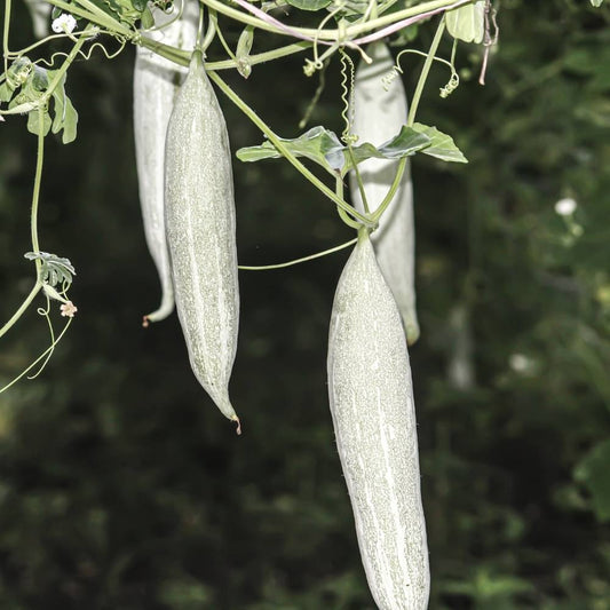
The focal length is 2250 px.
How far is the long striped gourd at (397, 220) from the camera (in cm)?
186.1
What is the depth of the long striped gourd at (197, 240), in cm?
159.3
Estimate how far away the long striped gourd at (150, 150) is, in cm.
177.9
